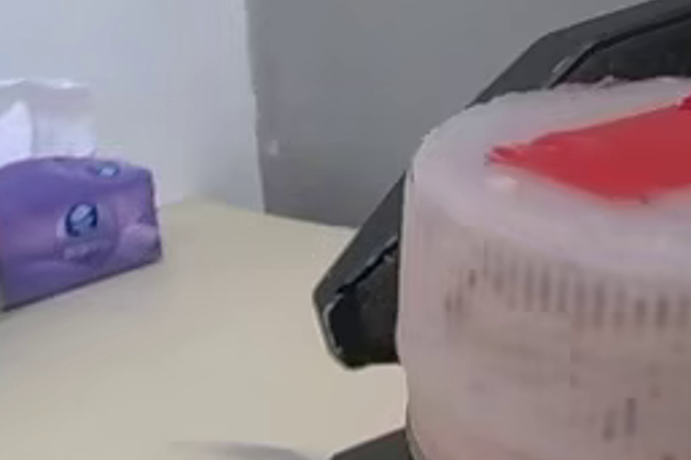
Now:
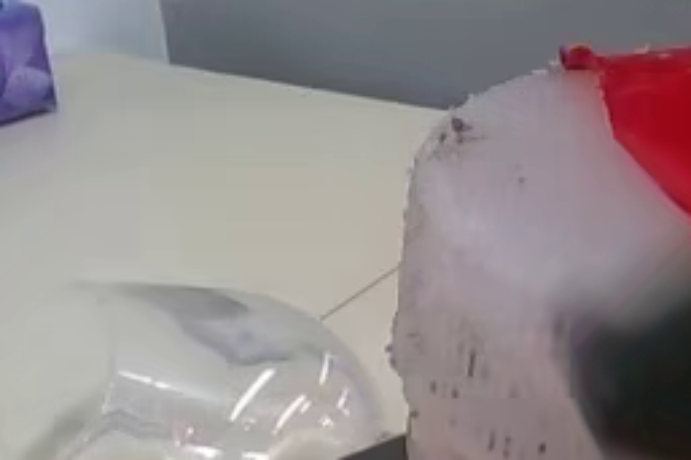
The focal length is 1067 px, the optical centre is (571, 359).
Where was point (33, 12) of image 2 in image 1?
[146, 174]
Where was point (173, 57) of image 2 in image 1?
[268, 207]
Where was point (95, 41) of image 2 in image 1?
[200, 194]
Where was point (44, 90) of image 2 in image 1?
[152, 243]
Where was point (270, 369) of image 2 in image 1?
out of view
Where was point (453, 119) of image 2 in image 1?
moved
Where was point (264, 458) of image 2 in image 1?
out of view
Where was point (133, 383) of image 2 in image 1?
out of view
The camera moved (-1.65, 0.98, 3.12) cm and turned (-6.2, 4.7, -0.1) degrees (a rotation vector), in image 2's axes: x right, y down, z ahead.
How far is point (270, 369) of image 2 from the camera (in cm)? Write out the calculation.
In image 1: out of view, so can't triangulate
Depth ≈ 26.5 cm
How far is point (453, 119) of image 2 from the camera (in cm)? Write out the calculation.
In image 1: it moved, so can't triangulate
Depth ≈ 8.1 cm
